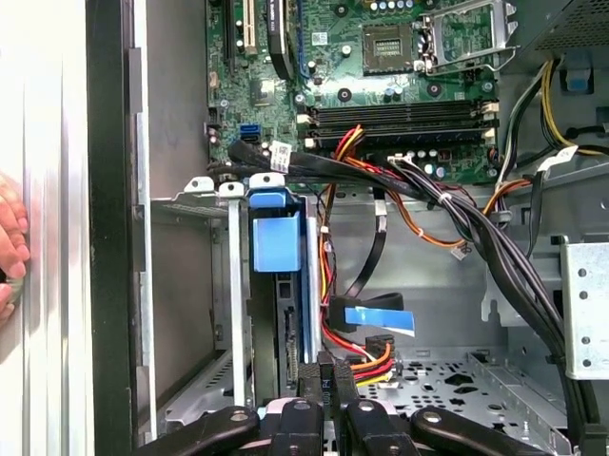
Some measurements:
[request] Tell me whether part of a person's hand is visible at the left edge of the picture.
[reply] Yes, some fingers are visible at the left edge.
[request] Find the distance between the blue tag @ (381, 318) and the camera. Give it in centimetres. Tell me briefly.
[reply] The estimated depth of the blue tag @ (381, 318) from the camera is 13.6 centimetres.
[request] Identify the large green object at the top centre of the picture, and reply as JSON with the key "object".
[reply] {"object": "circuit board"}
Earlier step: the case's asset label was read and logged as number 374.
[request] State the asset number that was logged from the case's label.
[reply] Number 374.
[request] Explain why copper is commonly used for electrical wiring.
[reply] Copper conducts electricity very well and is easily drawn into flexible wire.
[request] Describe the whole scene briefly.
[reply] The photo looks into an open metal computer case with a green circuit board at the top and bundles of cables running across the middle and down the right side. Blue plastic parts sit near the centre, and a black gripper reaches in from the bottom. A person's fingers show at the left edge.
